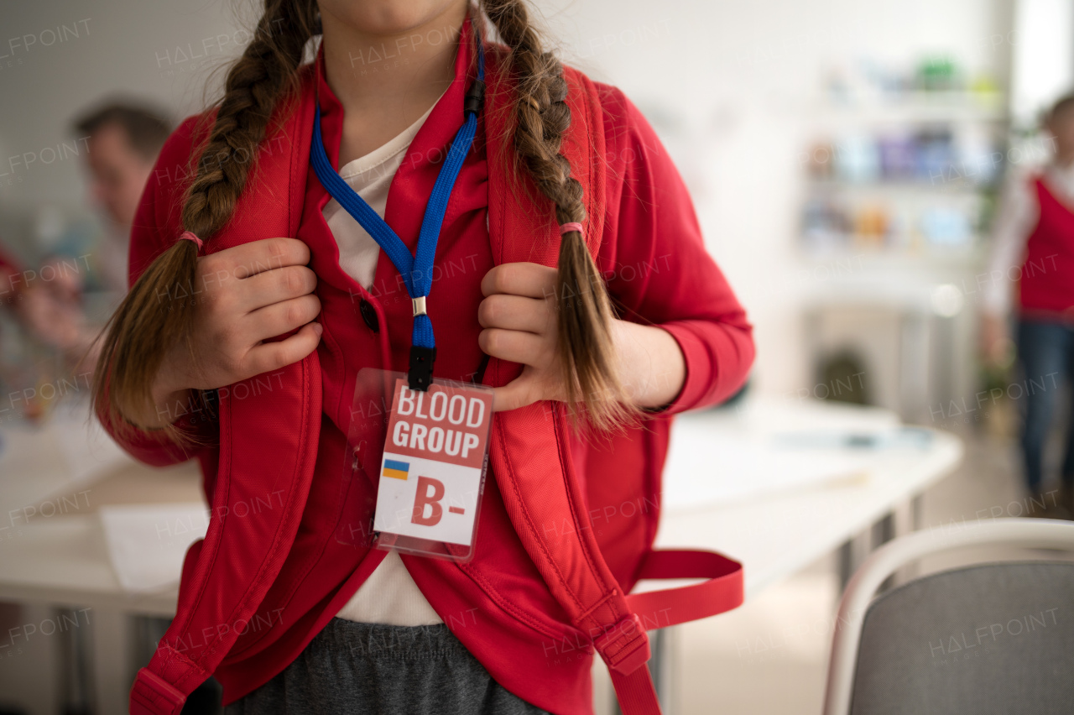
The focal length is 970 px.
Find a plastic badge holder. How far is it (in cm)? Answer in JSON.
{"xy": [416, 465], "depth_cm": 57.4}
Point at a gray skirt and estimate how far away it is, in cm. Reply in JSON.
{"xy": [383, 676], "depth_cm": 57.2}
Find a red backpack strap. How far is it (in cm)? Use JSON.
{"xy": [549, 425], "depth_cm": 59.8}
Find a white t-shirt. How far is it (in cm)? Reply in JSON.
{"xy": [363, 268], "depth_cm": 59.7}
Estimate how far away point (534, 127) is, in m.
0.574
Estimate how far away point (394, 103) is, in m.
0.624
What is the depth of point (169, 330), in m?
0.573
